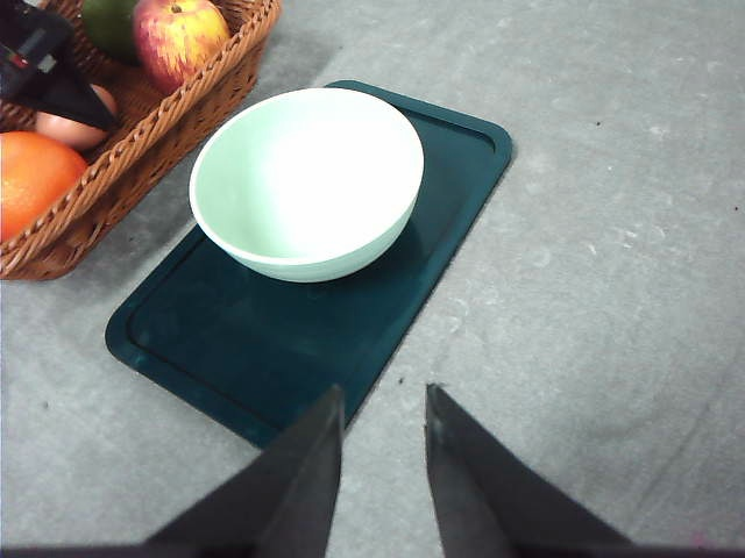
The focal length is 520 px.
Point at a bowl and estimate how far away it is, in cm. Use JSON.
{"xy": [305, 179], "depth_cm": 35.3}
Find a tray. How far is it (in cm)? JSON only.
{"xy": [292, 337], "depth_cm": 30.8}
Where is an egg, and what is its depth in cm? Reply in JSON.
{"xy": [69, 129], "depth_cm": 37.8}
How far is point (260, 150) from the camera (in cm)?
33.8
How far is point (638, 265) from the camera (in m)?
0.317
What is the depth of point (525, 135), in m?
0.382
